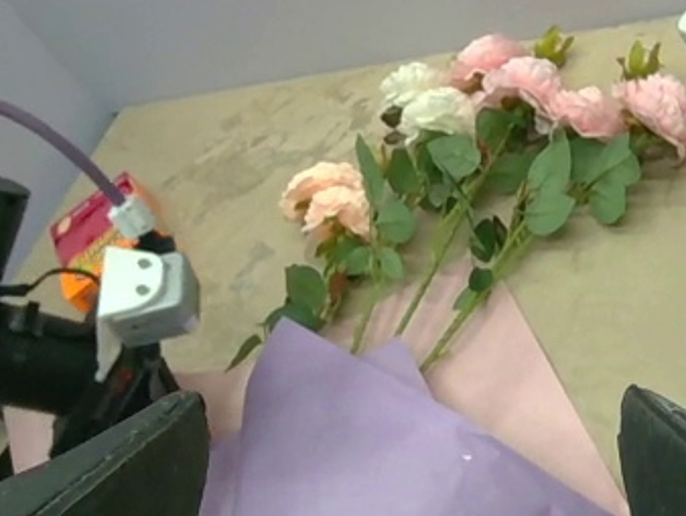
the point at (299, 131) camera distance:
84.2 cm
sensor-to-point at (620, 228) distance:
56.7 cm
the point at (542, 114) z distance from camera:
61.0 cm
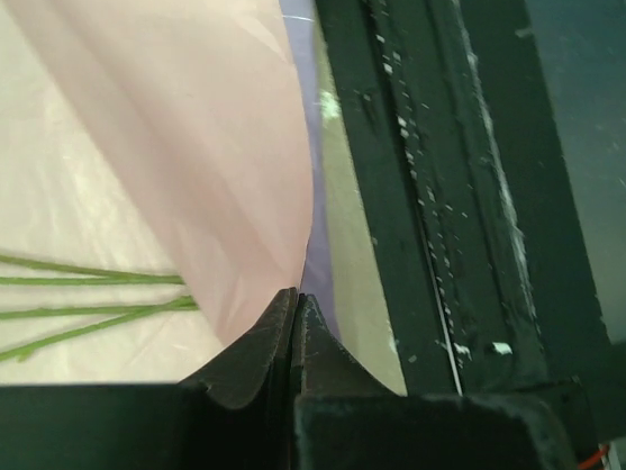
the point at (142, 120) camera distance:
32.8 cm
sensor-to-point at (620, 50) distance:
31.1 cm
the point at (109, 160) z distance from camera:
32.7 cm
